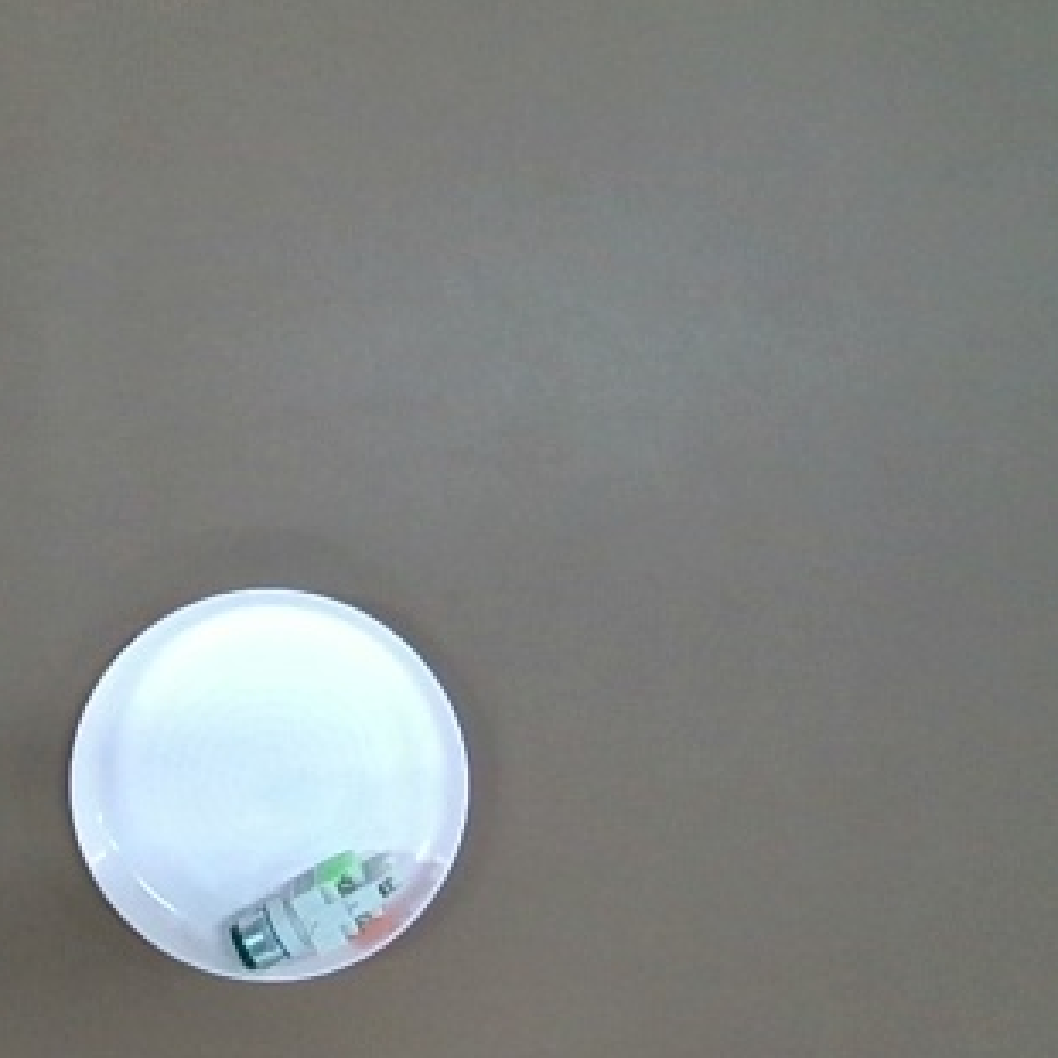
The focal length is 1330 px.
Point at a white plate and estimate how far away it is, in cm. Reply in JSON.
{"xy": [274, 783], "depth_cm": 62.4}
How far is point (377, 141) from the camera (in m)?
0.599
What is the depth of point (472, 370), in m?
0.609
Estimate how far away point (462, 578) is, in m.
0.619
